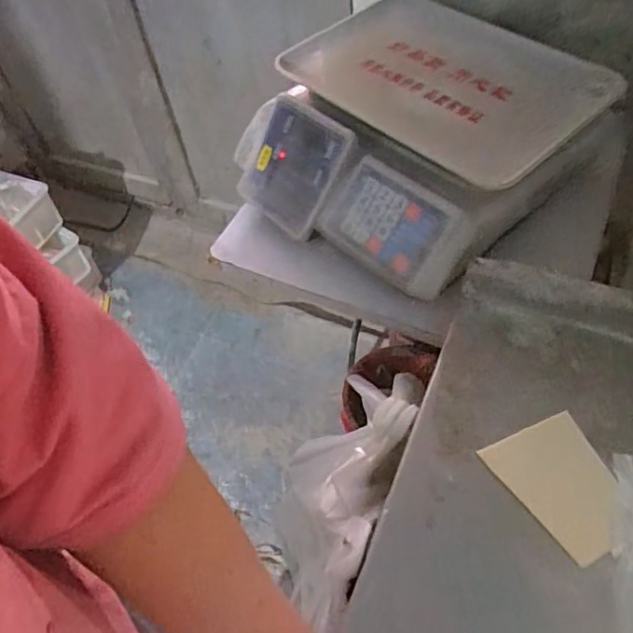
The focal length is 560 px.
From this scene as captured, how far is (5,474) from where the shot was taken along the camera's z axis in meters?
0.22

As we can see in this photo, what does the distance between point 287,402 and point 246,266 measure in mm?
818

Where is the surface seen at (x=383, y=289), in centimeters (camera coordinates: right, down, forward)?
(7.2, -2.9, 59.2)

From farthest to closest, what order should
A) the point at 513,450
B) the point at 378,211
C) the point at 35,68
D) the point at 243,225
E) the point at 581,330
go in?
the point at 35,68 → the point at 243,225 → the point at 378,211 → the point at 581,330 → the point at 513,450

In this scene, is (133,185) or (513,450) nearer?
(513,450)

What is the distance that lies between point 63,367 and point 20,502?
2.65 inches

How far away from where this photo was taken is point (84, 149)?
65.52 inches

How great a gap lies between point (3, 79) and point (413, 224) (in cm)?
147.7

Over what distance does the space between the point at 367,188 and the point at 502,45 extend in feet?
0.76

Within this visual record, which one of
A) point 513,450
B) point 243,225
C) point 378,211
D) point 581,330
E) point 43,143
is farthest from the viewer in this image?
point 43,143

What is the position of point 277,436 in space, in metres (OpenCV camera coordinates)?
(-0.095, 0.292, 1.357)

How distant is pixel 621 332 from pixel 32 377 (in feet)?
1.55

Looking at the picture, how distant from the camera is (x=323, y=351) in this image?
148.9cm

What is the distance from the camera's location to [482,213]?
53.1cm

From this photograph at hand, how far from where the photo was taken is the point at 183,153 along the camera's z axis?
149.6cm

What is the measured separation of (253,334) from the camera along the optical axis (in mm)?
1530

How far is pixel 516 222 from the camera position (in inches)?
22.89

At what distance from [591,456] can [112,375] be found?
385 mm

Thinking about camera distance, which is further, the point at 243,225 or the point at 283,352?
the point at 283,352

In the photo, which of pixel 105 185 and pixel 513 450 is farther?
pixel 105 185

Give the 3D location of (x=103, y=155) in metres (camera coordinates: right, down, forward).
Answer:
(-0.637, -0.481, 1.651)

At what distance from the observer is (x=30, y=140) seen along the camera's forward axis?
1707mm

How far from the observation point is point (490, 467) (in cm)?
44.9
